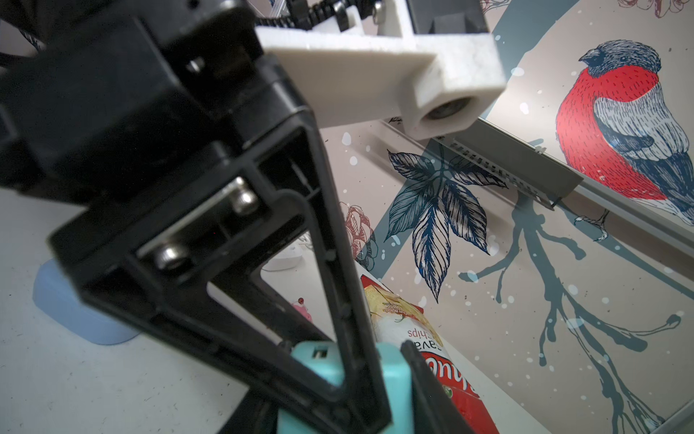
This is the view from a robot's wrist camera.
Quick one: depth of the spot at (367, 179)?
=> About 26.3 in from the camera.
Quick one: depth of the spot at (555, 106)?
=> About 20.0 in from the camera.
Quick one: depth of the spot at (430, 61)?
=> About 3.3 in from the camera.
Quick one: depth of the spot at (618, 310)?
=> About 18.7 in from the camera.
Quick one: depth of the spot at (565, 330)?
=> About 20.1 in from the camera.
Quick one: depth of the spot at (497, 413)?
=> About 17.6 in from the camera.
